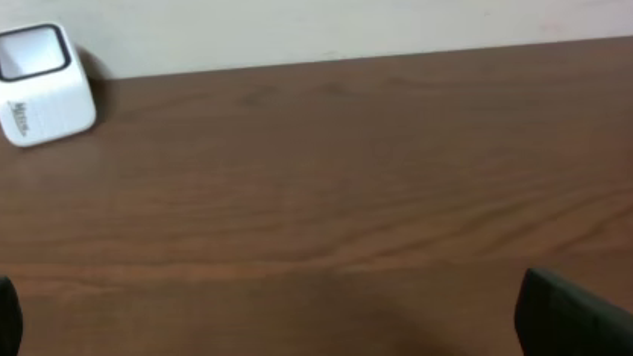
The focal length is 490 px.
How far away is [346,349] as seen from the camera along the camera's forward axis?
0.278 metres

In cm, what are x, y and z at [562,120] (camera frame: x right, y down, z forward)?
(22.3, -5.4, 47.4)

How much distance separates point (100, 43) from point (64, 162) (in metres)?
0.194

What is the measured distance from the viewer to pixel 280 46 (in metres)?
0.588

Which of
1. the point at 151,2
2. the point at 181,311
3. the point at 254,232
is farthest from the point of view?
the point at 151,2

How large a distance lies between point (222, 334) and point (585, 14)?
58.3 cm

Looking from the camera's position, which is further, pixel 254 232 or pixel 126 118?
pixel 126 118

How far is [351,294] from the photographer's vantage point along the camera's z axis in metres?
0.308

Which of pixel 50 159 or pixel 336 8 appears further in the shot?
pixel 336 8

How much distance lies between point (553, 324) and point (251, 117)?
42.5 cm

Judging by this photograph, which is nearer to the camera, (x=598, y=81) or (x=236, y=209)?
(x=236, y=209)

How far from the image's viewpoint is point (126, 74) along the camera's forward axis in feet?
1.906

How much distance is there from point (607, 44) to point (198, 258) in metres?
0.562

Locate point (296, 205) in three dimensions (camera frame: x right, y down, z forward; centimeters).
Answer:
(-1.6, 2.0, 37.8)

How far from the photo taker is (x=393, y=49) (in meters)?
0.611

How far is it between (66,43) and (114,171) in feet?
0.516

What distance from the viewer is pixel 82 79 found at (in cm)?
44.5

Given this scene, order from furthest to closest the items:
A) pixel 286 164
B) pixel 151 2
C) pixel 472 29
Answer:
pixel 472 29, pixel 151 2, pixel 286 164

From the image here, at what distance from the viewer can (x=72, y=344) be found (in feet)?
0.908

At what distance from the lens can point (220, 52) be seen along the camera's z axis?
581mm

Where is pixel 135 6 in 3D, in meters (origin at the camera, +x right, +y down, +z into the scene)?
(-0.208, -0.197, 0.534)

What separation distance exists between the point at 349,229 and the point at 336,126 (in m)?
0.147

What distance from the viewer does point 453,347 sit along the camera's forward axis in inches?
10.99
